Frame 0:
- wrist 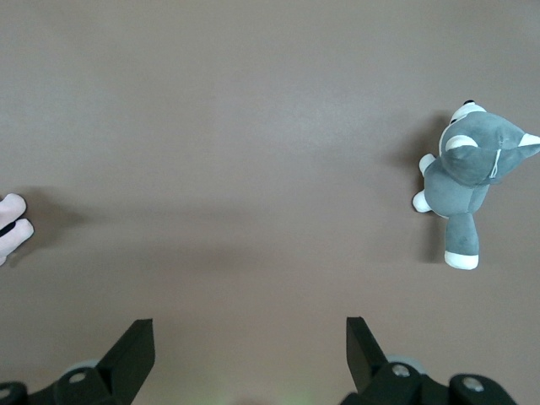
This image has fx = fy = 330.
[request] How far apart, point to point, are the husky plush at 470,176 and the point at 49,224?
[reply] 76.4 cm
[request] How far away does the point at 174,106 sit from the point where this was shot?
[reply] 60.6 cm
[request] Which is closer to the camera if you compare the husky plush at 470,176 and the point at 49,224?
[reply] the husky plush at 470,176
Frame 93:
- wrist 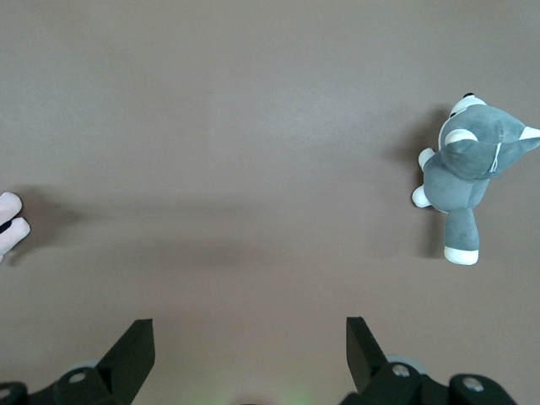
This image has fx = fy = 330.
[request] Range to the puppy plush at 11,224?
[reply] 60.3 cm
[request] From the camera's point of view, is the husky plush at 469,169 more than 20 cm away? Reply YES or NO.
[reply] YES
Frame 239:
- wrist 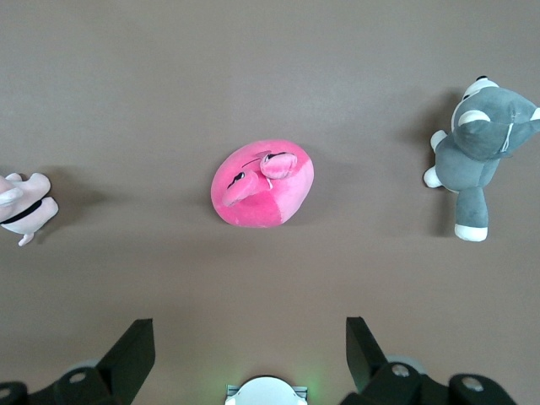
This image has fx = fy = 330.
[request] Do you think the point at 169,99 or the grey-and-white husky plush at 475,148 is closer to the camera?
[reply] the grey-and-white husky plush at 475,148
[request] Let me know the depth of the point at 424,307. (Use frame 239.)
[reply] 70.7 cm
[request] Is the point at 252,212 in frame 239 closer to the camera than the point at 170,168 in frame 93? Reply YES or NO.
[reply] YES
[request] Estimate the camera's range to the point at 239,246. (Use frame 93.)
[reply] 64.3 cm
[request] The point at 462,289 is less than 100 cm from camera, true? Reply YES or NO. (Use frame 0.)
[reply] YES
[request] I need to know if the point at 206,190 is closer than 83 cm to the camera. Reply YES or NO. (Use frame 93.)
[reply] YES
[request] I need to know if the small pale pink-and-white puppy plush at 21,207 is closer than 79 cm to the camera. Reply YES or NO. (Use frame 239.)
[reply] YES
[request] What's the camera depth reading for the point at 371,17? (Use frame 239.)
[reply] 59.5 cm
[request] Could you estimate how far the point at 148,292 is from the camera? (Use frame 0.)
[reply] 66.0 cm
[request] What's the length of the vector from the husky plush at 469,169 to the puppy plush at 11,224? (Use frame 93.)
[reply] 79.8 cm
